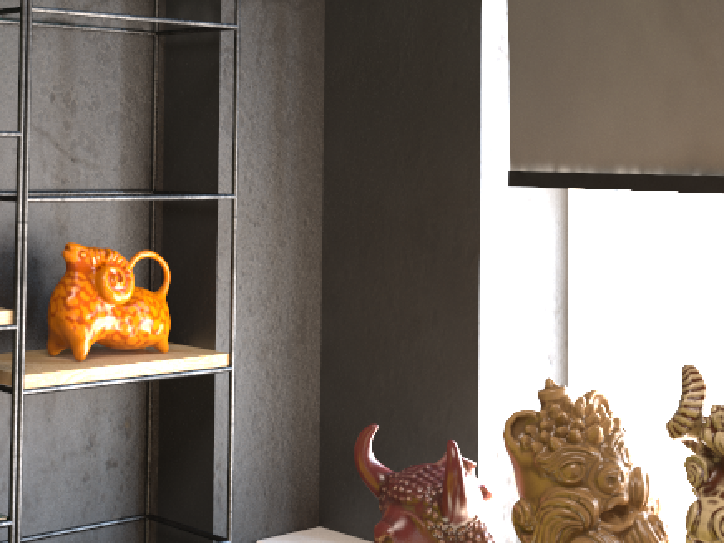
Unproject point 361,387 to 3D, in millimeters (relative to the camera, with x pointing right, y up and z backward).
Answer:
(-4, -239, -3134)

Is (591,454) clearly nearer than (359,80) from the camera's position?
Yes

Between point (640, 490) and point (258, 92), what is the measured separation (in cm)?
137

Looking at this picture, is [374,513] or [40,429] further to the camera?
[374,513]

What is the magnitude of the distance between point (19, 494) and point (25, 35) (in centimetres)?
80

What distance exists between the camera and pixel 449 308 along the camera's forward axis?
2.95 m

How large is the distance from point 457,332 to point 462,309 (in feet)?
0.16

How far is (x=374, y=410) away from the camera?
10.2ft

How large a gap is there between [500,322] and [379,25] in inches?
25.9

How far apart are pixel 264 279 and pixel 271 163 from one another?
0.24 m

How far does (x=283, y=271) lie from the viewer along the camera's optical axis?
312 cm

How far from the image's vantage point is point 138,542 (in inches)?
123

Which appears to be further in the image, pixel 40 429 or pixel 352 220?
pixel 352 220

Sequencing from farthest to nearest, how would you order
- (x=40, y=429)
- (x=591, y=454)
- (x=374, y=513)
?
(x=374, y=513) > (x=40, y=429) > (x=591, y=454)

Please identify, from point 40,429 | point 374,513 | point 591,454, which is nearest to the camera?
point 591,454

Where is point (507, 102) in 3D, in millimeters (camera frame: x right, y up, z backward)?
(288, 336, -2924)

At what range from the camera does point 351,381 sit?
3.15 m

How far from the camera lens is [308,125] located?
10.3 feet

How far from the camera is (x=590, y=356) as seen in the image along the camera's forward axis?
3.08 meters

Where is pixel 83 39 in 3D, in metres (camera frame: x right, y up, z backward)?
(-0.56, 0.47, -2.93)

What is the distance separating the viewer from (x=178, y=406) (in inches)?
122

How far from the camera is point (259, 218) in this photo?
3061mm

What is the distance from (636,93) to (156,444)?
4.11 ft
